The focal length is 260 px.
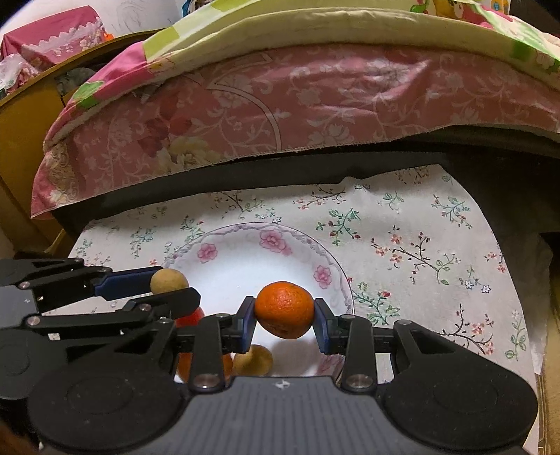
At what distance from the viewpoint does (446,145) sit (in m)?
0.238

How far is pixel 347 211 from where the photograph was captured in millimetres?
247

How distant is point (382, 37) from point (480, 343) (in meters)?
0.295

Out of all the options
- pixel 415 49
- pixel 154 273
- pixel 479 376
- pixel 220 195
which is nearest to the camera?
pixel 479 376

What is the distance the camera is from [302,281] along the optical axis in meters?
0.213

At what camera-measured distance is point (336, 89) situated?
0.720 feet

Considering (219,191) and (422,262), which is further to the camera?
(219,191)

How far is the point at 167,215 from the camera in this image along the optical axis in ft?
1.064

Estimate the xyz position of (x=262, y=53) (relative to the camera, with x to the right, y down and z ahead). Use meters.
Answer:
(-0.022, -0.203, 0.225)

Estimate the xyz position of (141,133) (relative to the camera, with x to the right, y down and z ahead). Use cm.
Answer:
(-17.5, -13.6, 26.9)

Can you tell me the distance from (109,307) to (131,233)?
115mm

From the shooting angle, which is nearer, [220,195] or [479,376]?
[479,376]

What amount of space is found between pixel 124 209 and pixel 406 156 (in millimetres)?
395

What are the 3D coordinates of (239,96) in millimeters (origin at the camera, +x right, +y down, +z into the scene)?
(-45, -153, 238)

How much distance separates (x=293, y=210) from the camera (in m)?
0.273

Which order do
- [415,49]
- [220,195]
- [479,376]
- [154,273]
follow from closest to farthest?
1. [479,376]
2. [154,273]
3. [415,49]
4. [220,195]

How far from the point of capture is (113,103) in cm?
25.6

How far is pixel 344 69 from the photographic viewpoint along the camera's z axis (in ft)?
0.685

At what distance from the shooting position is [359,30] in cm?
18.9

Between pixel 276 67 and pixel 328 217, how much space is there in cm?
16.4

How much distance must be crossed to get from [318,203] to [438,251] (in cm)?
13.3

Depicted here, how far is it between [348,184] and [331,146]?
0.047 meters

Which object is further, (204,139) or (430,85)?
(204,139)
